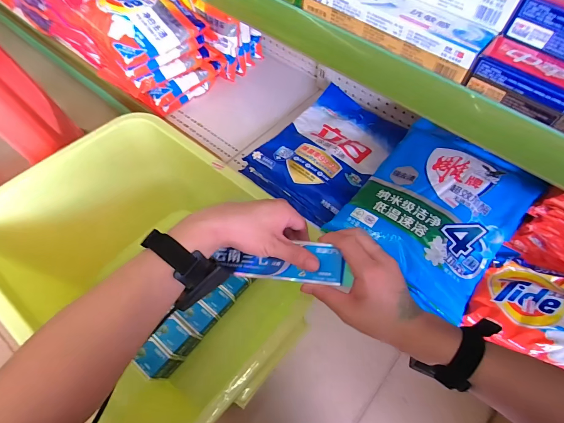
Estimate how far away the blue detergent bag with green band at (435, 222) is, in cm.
53.1
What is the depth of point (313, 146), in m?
0.633
